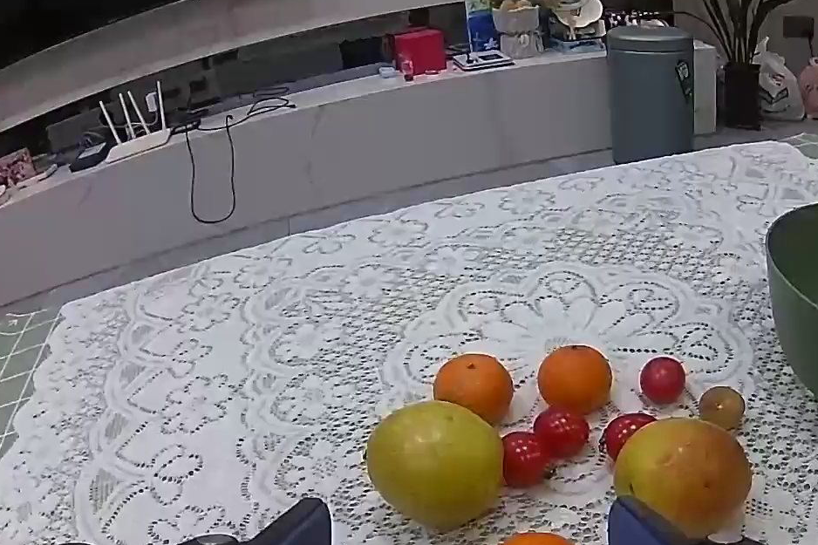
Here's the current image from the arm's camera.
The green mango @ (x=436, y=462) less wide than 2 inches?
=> no
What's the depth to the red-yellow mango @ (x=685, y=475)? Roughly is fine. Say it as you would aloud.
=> eleven inches
